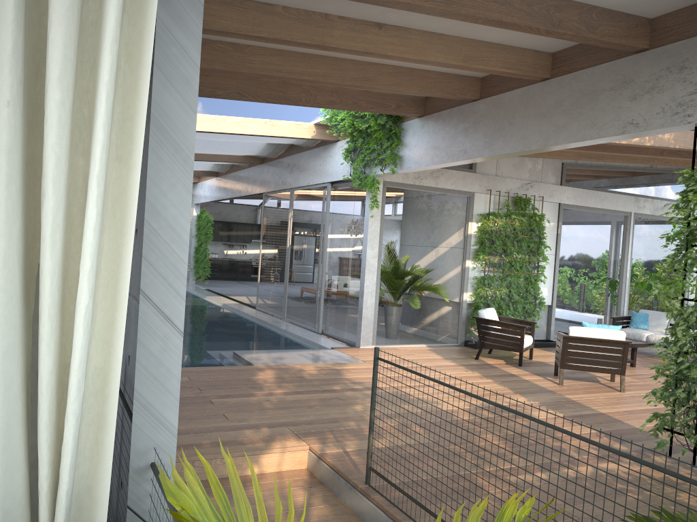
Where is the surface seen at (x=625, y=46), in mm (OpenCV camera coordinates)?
(2331, -1805, 5073)

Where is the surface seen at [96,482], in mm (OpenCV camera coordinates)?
(-715, 630, 1717)

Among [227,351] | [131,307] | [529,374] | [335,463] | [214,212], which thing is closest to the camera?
[131,307]

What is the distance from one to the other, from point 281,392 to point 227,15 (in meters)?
3.66

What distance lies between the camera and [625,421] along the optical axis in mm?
6054

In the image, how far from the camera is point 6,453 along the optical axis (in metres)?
1.56

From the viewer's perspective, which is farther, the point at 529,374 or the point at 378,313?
the point at 378,313

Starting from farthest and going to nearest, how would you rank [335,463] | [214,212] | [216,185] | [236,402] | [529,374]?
[214,212] → [216,185] → [529,374] → [236,402] → [335,463]

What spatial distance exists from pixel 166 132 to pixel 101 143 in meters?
0.28

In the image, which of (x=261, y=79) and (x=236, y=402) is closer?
(x=236, y=402)

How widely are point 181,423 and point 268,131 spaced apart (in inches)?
238

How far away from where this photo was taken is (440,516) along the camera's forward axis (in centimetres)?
114

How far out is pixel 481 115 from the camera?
23.2 feet

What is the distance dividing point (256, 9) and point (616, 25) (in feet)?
9.59

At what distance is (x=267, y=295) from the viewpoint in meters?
13.5

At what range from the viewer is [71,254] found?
168 centimetres

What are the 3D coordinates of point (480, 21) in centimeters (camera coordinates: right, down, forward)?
(97, -176, 444)

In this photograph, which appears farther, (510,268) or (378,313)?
(510,268)

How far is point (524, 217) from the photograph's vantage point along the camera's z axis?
10.7 metres

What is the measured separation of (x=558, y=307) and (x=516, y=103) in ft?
19.4

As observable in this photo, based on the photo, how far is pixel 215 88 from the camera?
22.7 feet

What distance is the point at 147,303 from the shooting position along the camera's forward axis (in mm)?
1834

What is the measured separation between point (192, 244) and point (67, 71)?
19.7 m
